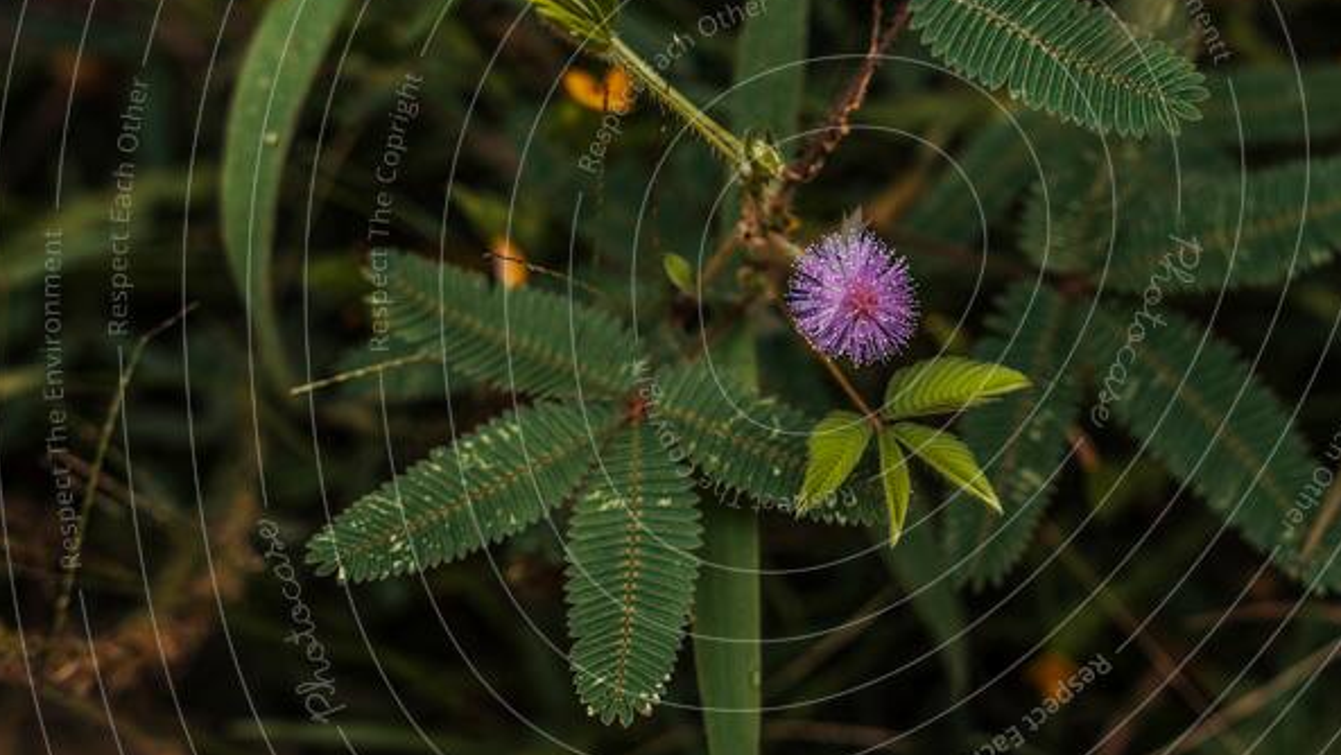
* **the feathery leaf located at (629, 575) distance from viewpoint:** 34.3 cm
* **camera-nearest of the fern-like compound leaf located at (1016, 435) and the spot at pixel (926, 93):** the fern-like compound leaf located at (1016, 435)
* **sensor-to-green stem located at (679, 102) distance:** 33.3 cm
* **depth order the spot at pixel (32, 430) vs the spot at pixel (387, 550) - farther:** the spot at pixel (32, 430)
